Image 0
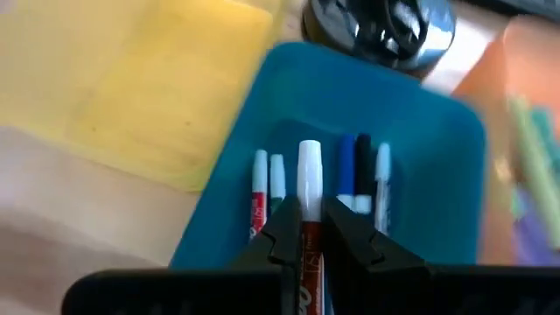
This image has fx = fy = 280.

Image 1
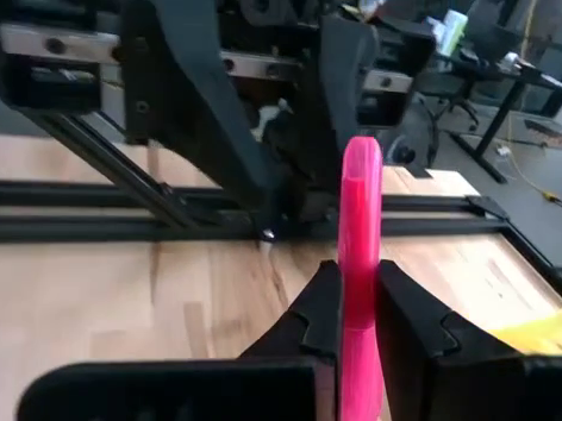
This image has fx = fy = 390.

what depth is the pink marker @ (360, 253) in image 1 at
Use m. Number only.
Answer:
0.093
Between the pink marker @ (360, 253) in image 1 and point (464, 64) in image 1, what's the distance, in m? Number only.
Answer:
2.496
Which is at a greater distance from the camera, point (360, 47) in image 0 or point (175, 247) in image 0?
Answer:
point (360, 47) in image 0
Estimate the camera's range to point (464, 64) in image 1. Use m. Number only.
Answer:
2.168
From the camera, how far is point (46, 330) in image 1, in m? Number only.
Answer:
0.322
